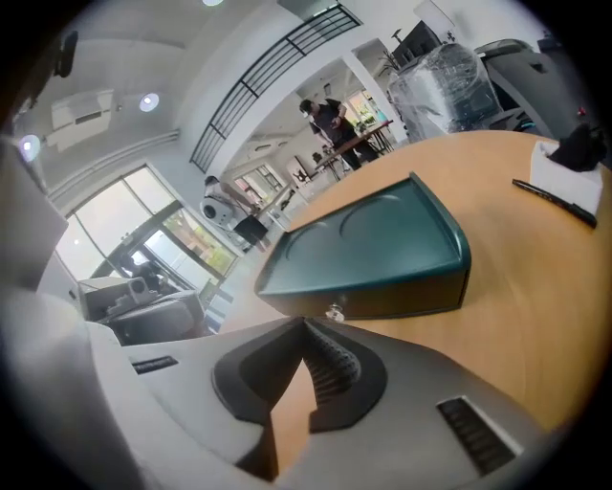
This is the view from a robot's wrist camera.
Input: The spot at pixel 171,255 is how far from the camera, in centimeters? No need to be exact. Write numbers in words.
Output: three hundred thirty-five centimetres
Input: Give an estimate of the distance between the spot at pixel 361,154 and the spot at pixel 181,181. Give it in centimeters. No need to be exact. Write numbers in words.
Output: five hundred sixty-seven centimetres
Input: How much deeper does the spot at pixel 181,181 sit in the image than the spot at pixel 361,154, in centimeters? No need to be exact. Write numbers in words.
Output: two hundred two centimetres
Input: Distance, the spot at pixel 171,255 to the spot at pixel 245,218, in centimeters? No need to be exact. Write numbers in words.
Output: three hundred thirty-eight centimetres
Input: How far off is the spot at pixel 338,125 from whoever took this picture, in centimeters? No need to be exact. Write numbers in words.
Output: one hundred sixty-five centimetres
